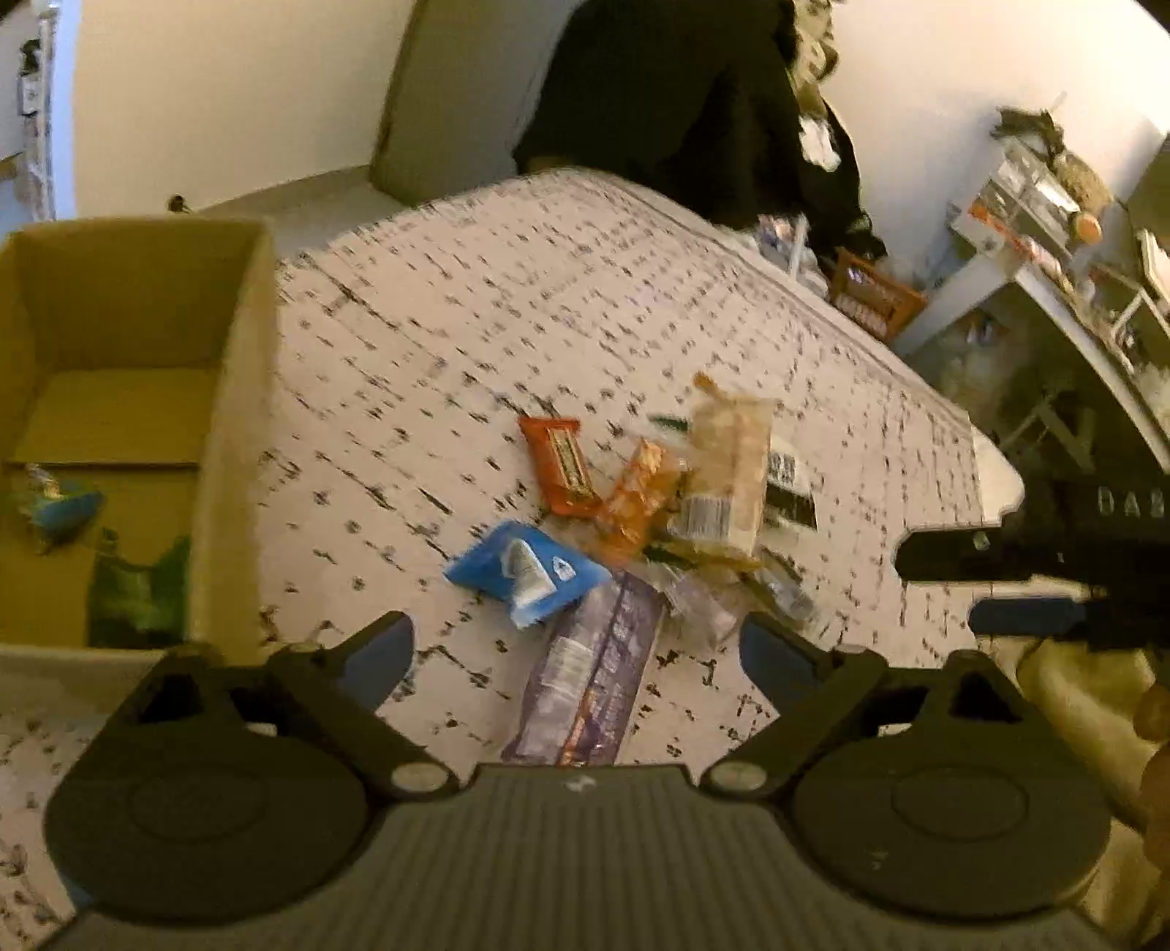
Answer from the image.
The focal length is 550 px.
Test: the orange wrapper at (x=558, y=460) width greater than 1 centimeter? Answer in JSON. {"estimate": true}
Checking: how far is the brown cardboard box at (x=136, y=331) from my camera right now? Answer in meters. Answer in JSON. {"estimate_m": 0.201}
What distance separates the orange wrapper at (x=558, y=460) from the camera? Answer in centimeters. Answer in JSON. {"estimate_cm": 27.8}
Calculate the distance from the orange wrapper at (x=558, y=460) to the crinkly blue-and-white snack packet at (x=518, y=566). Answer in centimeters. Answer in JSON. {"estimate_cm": 7.7}
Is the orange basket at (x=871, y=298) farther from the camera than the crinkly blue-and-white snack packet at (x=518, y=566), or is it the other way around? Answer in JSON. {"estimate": "orange basket"}
